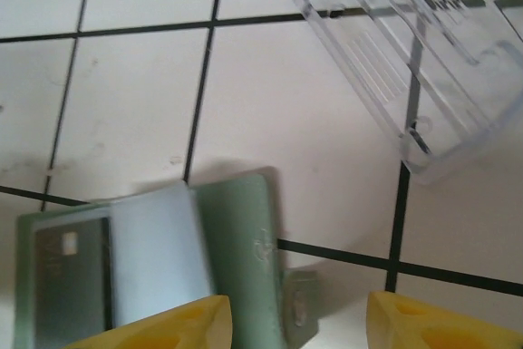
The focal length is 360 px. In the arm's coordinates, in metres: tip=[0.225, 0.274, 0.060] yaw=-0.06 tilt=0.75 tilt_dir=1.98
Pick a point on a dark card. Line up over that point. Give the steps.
Dark card: pixel (68, 287)
Going straight down, the gripper lands at: (346, 292)
Error right in the image ≈ -0.140 m
Error up in the image ≈ -0.001 m
Image right, in the arm's axes = (cos(yaw), sin(yaw)) = (cos(-0.06), sin(-0.06)) = (0.998, -0.060)
Image up, in the arm's axes = (-sin(yaw), cos(yaw)) = (0.060, 0.998)
Move = error right × image right + error up × image up = -0.140 × (0.998, -0.060) + (-0.001) × (0.060, 0.998) = (-0.140, 0.007) m
Target = tip + move = (0.225, 0.274) + (-0.140, 0.007) = (0.085, 0.281) m
Distance to move = √((-0.140)² + 0.007²) = 0.140 m
Lined up before the move (within 0.02 m)? 0.140 ≥ 0.02, so no
